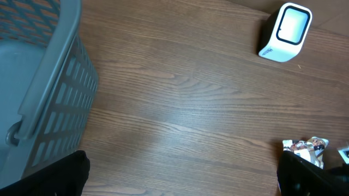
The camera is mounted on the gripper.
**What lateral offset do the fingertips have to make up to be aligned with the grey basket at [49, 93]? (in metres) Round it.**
left 0.12

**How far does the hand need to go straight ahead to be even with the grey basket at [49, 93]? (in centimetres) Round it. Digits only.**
8

